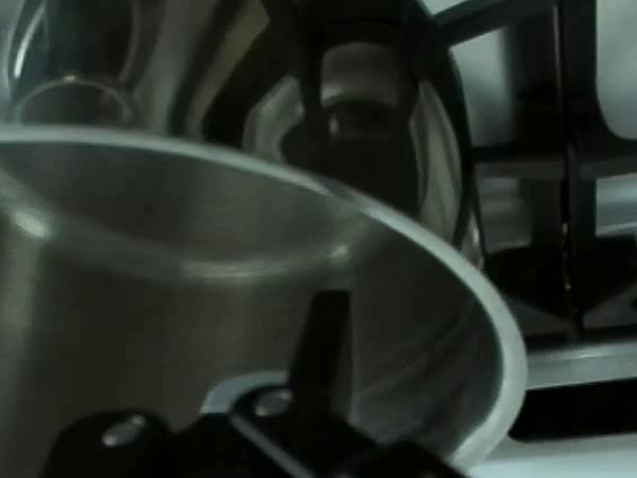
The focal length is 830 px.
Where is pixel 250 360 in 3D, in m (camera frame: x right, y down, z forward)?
(-0.022, 0.040, 0.279)

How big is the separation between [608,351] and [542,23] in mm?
167

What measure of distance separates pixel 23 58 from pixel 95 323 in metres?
0.135

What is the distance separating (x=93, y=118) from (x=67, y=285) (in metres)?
0.145

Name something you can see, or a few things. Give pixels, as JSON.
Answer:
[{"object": "pot", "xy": [135, 145]}]

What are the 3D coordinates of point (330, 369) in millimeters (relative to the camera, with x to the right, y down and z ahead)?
(2, 20, 128)

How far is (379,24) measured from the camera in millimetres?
196

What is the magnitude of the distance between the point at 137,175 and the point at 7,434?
0.281 feet

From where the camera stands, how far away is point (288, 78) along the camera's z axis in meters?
0.167

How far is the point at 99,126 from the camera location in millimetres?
139

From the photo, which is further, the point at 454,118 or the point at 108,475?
the point at 454,118

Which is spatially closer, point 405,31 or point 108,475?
point 108,475

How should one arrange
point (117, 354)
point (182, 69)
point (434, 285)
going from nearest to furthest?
point (182, 69) → point (434, 285) → point (117, 354)

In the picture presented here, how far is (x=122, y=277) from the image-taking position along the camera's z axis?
284 mm

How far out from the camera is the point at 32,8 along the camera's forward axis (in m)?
0.165

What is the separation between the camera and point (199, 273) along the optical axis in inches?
11.50

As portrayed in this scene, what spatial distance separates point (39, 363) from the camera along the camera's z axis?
259 millimetres

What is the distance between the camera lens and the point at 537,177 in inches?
11.11
